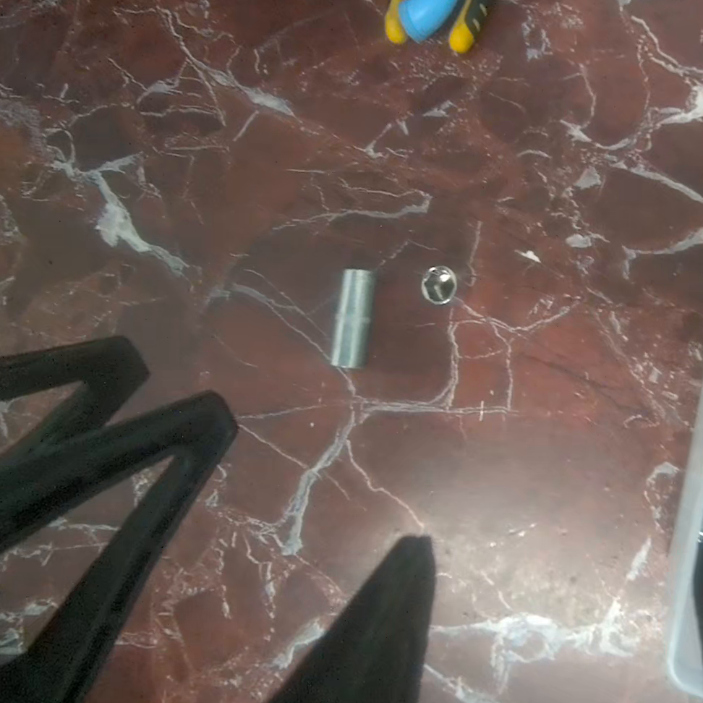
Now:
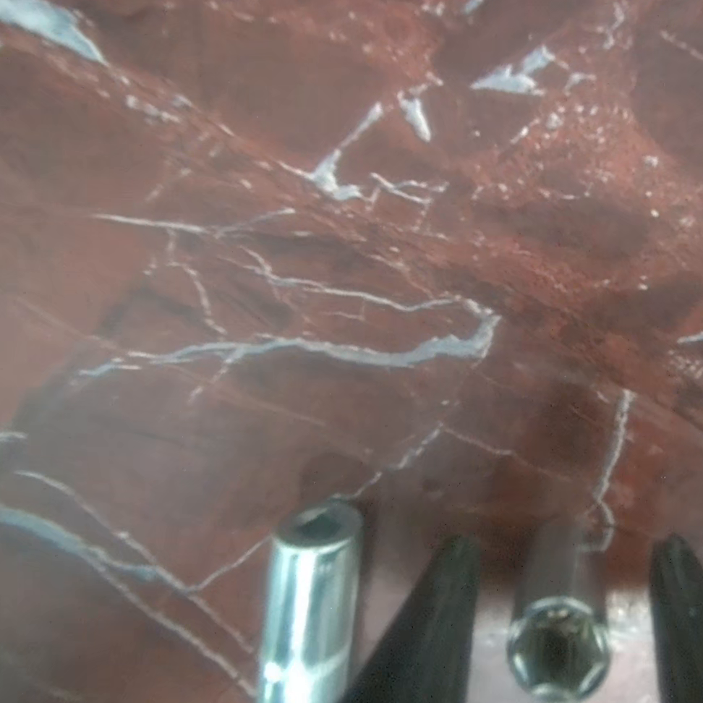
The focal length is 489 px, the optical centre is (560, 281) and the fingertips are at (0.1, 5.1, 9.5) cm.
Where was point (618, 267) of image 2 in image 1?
[475, 175]
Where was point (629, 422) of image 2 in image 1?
[480, 233]
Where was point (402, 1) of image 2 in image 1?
[399, 89]
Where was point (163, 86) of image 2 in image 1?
[314, 123]
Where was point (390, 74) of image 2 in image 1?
[394, 113]
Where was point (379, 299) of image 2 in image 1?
[387, 193]
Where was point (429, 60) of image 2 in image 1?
[408, 107]
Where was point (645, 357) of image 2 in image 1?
[486, 208]
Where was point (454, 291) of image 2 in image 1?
[415, 188]
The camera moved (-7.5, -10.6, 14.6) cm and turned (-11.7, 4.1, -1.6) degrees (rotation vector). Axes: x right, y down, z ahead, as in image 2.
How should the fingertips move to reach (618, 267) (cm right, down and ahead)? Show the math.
Same point in image 1: (475, 175)
Lens distortion: small, but non-square pixels can throw off triangulation
Depth ≈ 10.2 cm
Right of the camera = (x - centre x) · depth / focal length = (618 - 560) · 10.2 / 489 = 1.2 cm
Down from the camera = (y - centre y) · depth / focal length = (267 - 281) · 10.2 / 489 = -0.3 cm
From the fingertips = (right, down, depth) - fingertips = (1.2, -0.3, 10.2) - (0.1, 5.1, 9.5) = (1.1, -5.4, 0.7) cm
Between the fingers? no
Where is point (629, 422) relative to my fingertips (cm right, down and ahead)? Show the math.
Same point in image 1: (480, 233)
Lens distortion: small
Without the rotation = (480, 233) rotated by (11.7, -4.1, 1.6) degrees = (442, 124)
Disparity in y = 124 - 422 = -298 px
Pixels from centre = 124 - 281 = -157 px
Depth = (focal length · move down - pixels from centre · move ahead) / disparity = (489 · (-10.6) - (-157) · 14.6) / (-298) = (-5183.4 - (-2292.2)) / (-298) = -2891.2 / (-298) = 9.7 cm
Right of the camera ≈ 1.4 cm
Down from the camera ≈ 2.6 cm
From the fingertips = (right, down, depth) - fingertips = (1.4, 2.6, 9.7) - (0.1, 5.1, 9.5) = (1.3, -2.5, 0.2) cm
Between the fingers? no
